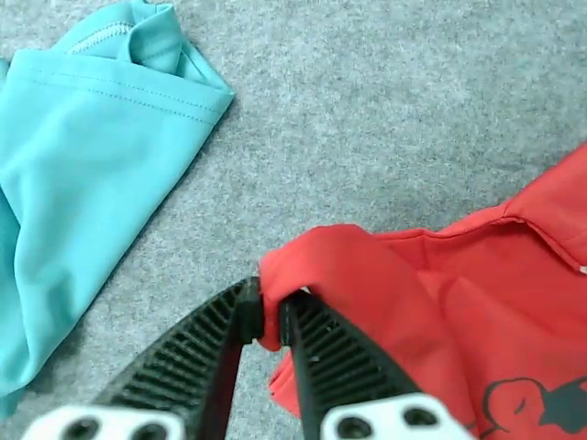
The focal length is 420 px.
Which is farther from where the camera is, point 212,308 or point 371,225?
point 371,225

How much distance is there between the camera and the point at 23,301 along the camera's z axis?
0.198 metres

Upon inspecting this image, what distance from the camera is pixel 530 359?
0.543ft

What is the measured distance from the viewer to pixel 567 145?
20.4cm

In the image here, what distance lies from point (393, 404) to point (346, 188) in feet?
0.481

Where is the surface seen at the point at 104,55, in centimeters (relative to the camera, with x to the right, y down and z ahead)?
(-9.0, -8.1, 21.1)

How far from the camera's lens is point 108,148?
207 millimetres

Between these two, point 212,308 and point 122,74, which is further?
point 122,74

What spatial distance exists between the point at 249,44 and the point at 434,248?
0.143 m

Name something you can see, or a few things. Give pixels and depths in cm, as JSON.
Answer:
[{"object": "red shirt", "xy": [477, 276], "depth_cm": 18.2}]

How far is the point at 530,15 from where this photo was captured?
8.44 inches

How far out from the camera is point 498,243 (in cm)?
18.2

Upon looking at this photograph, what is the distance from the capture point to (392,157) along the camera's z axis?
0.694 feet

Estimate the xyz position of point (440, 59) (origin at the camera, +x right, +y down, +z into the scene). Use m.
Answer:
(0.081, -0.081, 0.216)

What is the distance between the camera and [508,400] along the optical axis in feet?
0.540

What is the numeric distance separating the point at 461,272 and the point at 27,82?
226 mm

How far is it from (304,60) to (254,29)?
0.109ft

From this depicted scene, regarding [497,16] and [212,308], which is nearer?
[212,308]
